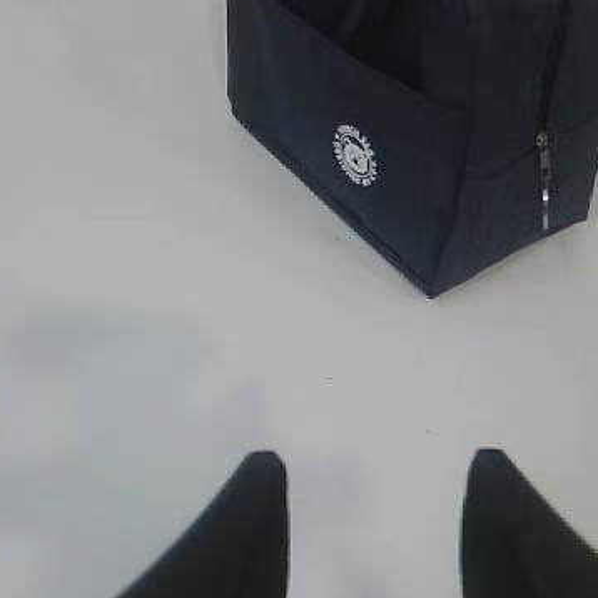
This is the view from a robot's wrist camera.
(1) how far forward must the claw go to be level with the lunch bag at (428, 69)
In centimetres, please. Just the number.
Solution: 26.5
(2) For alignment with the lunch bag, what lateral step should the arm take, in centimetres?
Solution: right: 2.6
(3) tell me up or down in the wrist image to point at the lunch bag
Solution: up
